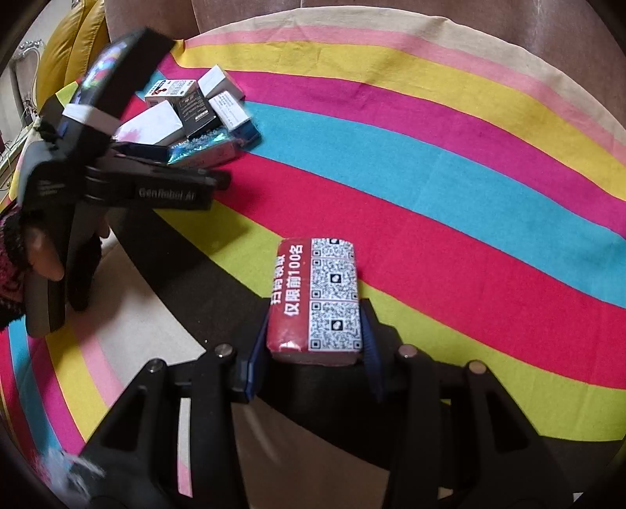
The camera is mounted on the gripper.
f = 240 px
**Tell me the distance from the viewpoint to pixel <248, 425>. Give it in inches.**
3.6 in

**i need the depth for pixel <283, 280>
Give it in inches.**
4.2 in

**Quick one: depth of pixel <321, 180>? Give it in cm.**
20.1 cm

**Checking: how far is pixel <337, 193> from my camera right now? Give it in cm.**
19.2 cm

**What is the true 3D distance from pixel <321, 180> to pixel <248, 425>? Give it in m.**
0.186 m

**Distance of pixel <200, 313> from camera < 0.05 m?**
no

